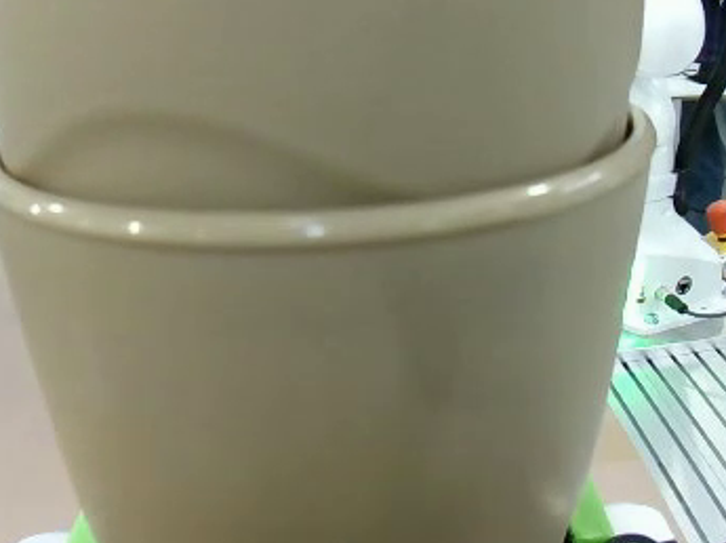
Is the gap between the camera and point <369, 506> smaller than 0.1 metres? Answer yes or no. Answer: yes
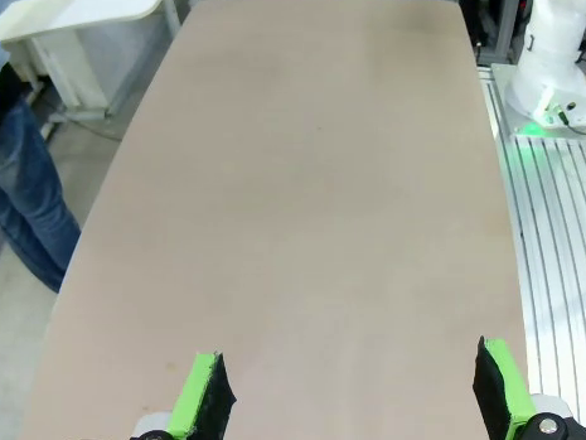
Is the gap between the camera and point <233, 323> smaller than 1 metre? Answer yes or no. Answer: yes
